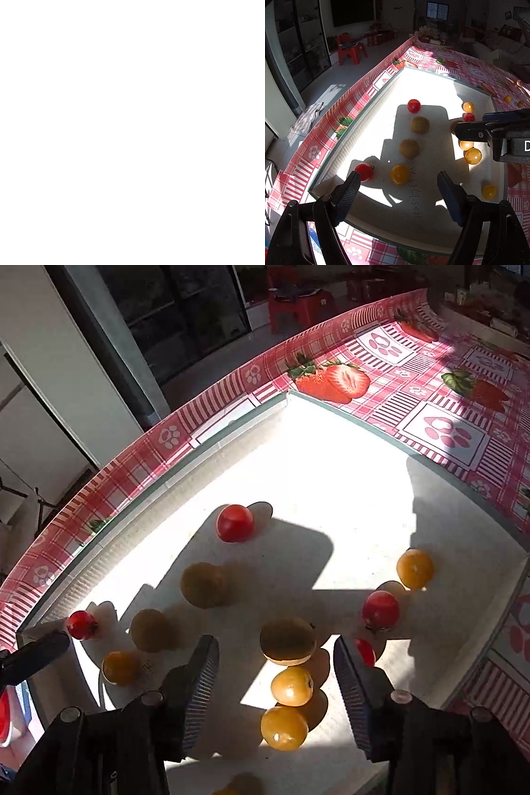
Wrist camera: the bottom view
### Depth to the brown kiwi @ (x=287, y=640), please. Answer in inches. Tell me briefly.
Close to 5.1 inches.

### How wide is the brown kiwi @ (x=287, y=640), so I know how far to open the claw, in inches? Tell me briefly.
1.0 inches, roughly.

